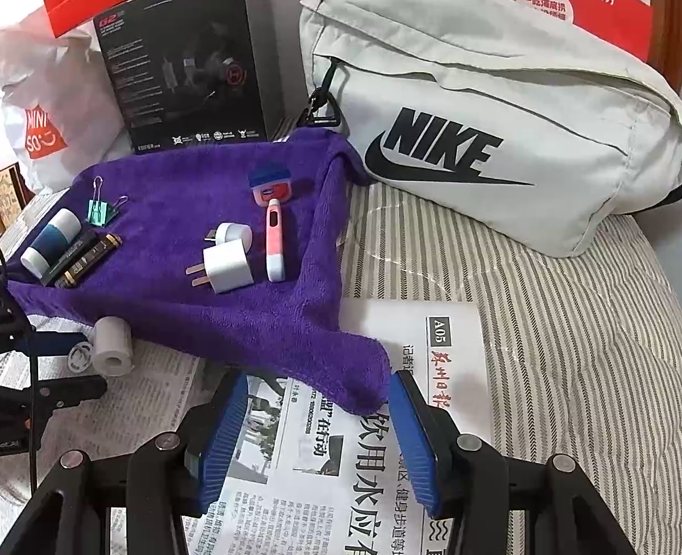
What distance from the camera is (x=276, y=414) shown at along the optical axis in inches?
6.80

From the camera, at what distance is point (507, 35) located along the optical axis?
0.204 meters

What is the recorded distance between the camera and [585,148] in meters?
0.176

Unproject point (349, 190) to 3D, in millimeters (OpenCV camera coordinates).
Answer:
(9, -83, 311)

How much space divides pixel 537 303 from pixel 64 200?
494 mm

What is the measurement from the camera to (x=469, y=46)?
0.220 metres

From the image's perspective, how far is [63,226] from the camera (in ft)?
0.849

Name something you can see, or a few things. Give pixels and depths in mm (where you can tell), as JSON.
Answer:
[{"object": "striped bedding", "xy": [584, 357], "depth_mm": 187}, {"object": "black headset box", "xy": [191, 63], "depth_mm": 308}, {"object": "white Miniso bag", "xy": [43, 117]}, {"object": "pink thermometer", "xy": [274, 243], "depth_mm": 237}, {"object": "grey Nike bag", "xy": [501, 111], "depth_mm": 201}]

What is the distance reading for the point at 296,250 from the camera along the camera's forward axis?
0.823 ft

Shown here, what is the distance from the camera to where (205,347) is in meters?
0.187

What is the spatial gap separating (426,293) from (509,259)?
0.086 m

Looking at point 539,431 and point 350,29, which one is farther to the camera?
point 350,29

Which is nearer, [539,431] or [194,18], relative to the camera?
[539,431]

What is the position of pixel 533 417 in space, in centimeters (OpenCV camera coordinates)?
(11.6, 8.1, 16.4)

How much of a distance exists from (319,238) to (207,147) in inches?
7.78

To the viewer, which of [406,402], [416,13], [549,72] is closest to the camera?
[406,402]

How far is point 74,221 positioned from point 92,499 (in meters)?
0.337

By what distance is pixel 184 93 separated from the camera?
338 millimetres
